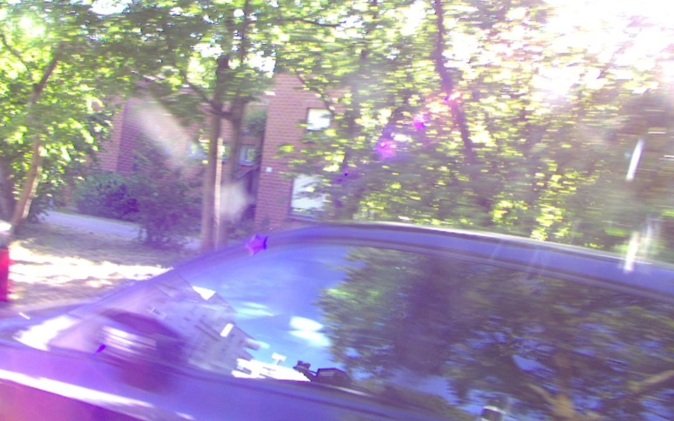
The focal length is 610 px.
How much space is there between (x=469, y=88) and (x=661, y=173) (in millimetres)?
5036

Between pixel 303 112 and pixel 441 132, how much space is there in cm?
1233

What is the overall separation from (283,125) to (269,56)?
1661cm

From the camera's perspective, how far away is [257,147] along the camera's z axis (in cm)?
2385

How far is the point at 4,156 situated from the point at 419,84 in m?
9.05

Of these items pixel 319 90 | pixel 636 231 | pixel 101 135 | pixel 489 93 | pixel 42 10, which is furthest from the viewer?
pixel 101 135

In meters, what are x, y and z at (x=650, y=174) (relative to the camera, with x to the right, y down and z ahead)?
(2.20, -0.24, 4.47)

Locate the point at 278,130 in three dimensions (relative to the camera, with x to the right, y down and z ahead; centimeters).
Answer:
(-222, -288, 2285)

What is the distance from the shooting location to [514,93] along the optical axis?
9.06 metres

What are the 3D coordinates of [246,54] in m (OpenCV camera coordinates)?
(-1.14, -1.87, 7.59)

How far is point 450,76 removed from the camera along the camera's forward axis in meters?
6.93

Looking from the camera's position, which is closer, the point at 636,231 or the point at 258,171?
the point at 636,231

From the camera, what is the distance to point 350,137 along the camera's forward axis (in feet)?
34.1

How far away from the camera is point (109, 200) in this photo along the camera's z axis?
948 inches

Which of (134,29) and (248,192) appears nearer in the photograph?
(134,29)

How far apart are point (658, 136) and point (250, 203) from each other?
20693mm

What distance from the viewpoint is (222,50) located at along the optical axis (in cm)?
582

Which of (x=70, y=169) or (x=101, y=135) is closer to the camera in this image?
(x=70, y=169)

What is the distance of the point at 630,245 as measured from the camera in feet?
14.5

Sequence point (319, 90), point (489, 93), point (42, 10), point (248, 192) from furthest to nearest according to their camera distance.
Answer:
point (248, 192) → point (319, 90) → point (489, 93) → point (42, 10)

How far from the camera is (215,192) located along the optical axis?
470 inches

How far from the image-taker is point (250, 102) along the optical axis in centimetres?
689

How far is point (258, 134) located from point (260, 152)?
67cm
